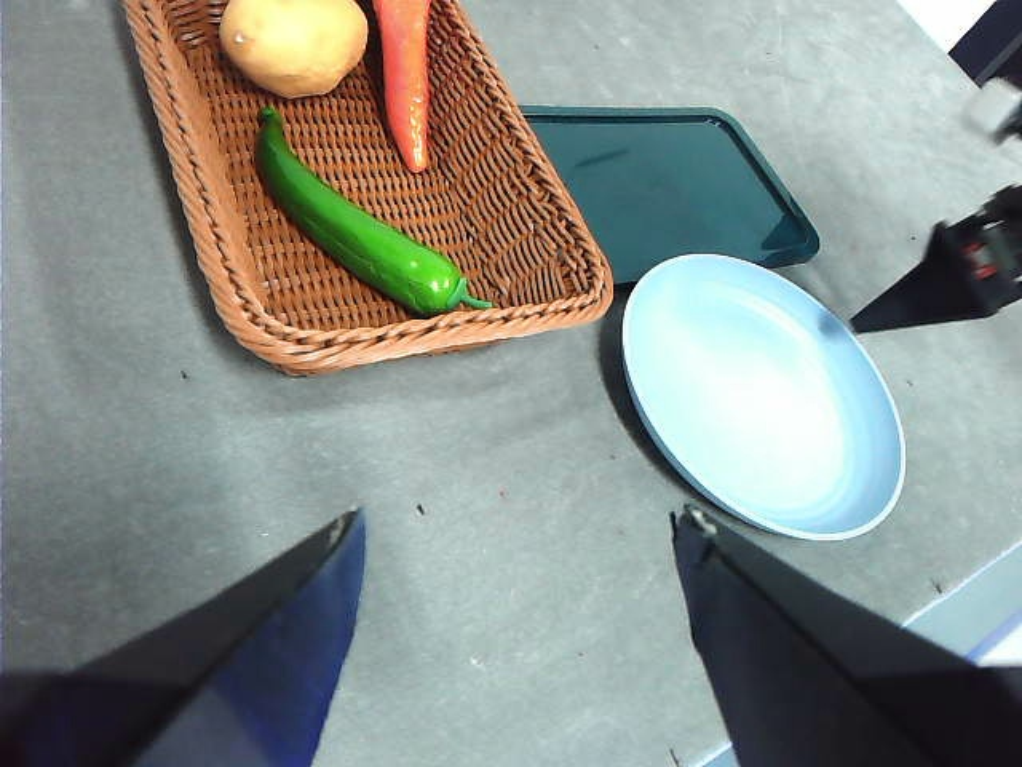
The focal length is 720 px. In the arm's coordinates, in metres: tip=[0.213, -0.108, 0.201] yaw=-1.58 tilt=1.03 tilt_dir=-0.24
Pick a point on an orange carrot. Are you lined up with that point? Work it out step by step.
Orange carrot: pixel (404, 72)
Where the gripper would land, going straight down: (350, 736)
Error right in the picture ~ -0.024 m (measured in the arm's xy plane; from this camera angle, the point appears right of the landing spot)
Error up in the picture ~ 0.344 m
Picture right, in the arm's axes = (cos(yaw), sin(yaw)) = (cos(-1.58), sin(-1.58)) = (-0.009, -1.000)
Picture up, in the arm's axes = (-sin(yaw), cos(yaw)) = (1.000, -0.009)
Move = error right * picture right + error up * picture up = -0.024 * (-0.009, -1.000) + 0.344 * (1.000, -0.009) = (0.344, 0.021) m
New position = tip + move = (0.213, -0.108) + (0.344, 0.021) = (0.557, -0.087) m
Length of the move = sqrt(0.344**2 + 0.021**2) = 0.345 m
Lined up (within 0.02 m)? 0.345 >= 0.02, so no
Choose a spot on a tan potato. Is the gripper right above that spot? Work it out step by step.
Tan potato: pixel (294, 40)
Where the gripper would land, going straight down: (350, 736)
Error right in the picture ~ -0.084 m
Error up in the picture ~ 0.319 m
Picture right, in the arm's axes = (cos(yaw), sin(yaw)) = (cos(-1.58), sin(-1.58)) = (-0.009, -1.000)
Picture up, in the arm's axes = (-sin(yaw), cos(yaw)) = (1.000, -0.009)
Move = error right * picture right + error up * picture up = -0.084 * (-0.009, -1.000) + 0.319 * (1.000, -0.009) = (0.320, 0.081) m
New position = tip + move = (0.213, -0.108) + (0.320, 0.081) = (0.533, -0.027) m
Length of the move = sqrt(0.320**2 + 0.081**2) = 0.330 m
Lined up (within 0.02 m)? 0.330 >= 0.02, so no
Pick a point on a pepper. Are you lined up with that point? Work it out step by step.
Pepper: pixel (355, 237)
Where the gripper would land, going straight down: (350, 736)
Error right in the picture ~ -0.034 m
Error up in the picture ~ 0.217 m
Picture right, in the arm's axes = (cos(yaw), sin(yaw)) = (cos(-1.58), sin(-1.58)) = (-0.009, -1.000)
Picture up, in the arm's axes = (-sin(yaw), cos(yaw)) = (1.000, -0.009)
Move = error right * picture right + error up * picture up = -0.034 * (-0.009, -1.000) + 0.217 * (1.000, -0.009) = (0.217, 0.032) m
New position = tip + move = (0.213, -0.108) + (0.217, 0.032) = (0.430, -0.076) m
Length of the move = sqrt(0.217**2 + 0.032**2) = 0.219 m
Lined up (within 0.02 m)? 0.219 >= 0.02, so no
